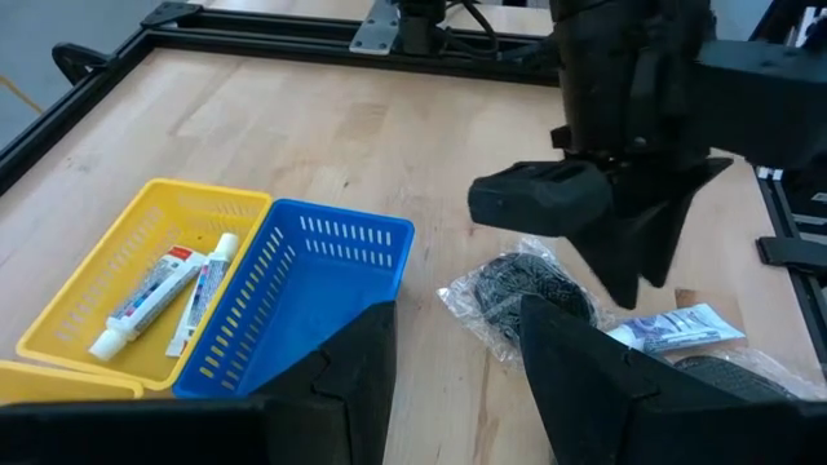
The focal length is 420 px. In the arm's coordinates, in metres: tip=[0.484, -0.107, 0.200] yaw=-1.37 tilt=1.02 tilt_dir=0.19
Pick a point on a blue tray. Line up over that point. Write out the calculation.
Blue tray: at (312, 291)
Going straight down, the gripper lands at: (429, 458)
Error right in the image: about -0.092 m
Error up in the image: about 0.120 m
Image right, in the arm's axes = (cos(yaw), sin(yaw)) = (cos(-1.37), sin(-1.37)) = (0.199, -0.980)
Image up, in the arm's axes = (-sin(yaw), cos(yaw)) = (0.980, 0.199)
Move = error right * image right + error up * image up = -0.092 * (0.199, -0.980) + 0.120 * (0.980, 0.199) = (0.099, 0.114) m
Goal = tip + move = (0.484, -0.107) + (0.099, 0.114) = (0.583, 0.007) m
Length of the move = sqrt(0.099^2 + 0.114^2) = 0.151 m
Lined up before moving (within 0.02 m)? 0.151 >= 0.02, so no
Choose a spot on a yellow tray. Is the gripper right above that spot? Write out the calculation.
Yellow tray: at (118, 252)
Going straight down, the gripper lands at: (429, 458)
Error right in the image: about -0.233 m
Error up in the image: about 0.131 m
Image right, in the arm's axes = (cos(yaw), sin(yaw)) = (cos(-1.37), sin(-1.37)) = (0.199, -0.980)
Image up, in the arm's axes = (-sin(yaw), cos(yaw)) = (0.980, 0.199)
Move = error right * image right + error up * image up = -0.233 * (0.199, -0.980) + 0.131 * (0.980, 0.199) = (0.082, 0.254) m
Goal = tip + move = (0.484, -0.107) + (0.082, 0.254) = (0.566, 0.147) m
Length of the move = sqrt(0.082^2 + 0.254^2) = 0.267 m
Lined up (within 0.02 m)? 0.267 >= 0.02, so no
